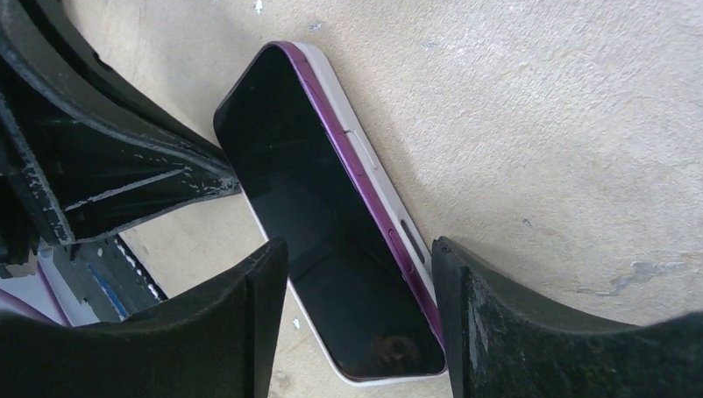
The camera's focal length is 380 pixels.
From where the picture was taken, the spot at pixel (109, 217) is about 17.1cm away.
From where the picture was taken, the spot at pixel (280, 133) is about 16.4cm away.
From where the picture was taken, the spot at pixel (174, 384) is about 6.2cm away.
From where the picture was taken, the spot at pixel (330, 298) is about 17.2cm away.
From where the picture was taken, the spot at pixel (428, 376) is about 14.9cm away.
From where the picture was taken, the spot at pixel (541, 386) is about 5.9cm away.
